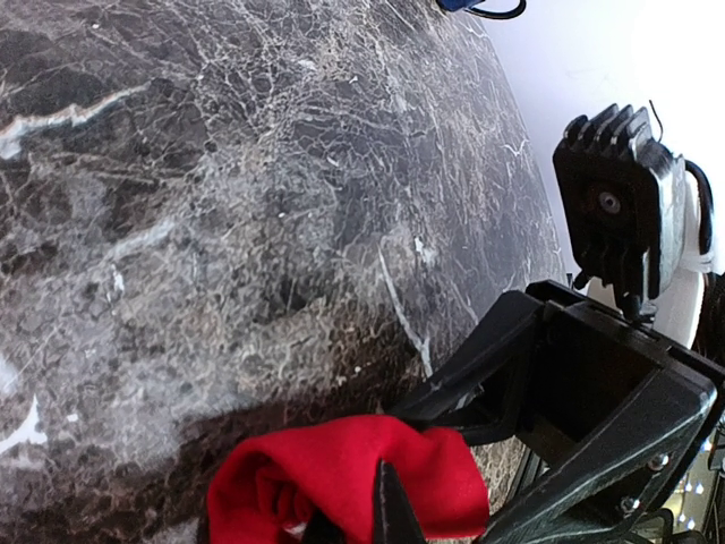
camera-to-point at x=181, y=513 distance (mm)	67
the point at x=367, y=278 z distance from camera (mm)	134
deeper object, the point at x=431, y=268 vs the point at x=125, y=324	point at x=431, y=268
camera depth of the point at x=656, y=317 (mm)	109
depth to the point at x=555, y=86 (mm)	519
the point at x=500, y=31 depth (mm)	529
